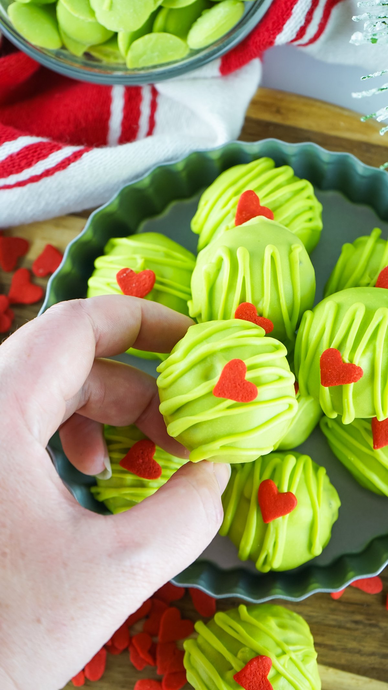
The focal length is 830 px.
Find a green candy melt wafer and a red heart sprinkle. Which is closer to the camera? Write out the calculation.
Green candy melt wafer: at (156, 50), depth ≈ 28.7 cm
Red heart sprinkle: at (338, 370), depth ≈ 24.0 cm
Comparison: 24.0 < 28.7
Answer: red heart sprinkle
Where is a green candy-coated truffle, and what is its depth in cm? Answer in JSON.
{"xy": [226, 414], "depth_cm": 22.1}
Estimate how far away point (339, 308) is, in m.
0.250
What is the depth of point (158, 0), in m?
0.273
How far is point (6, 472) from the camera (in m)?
0.202
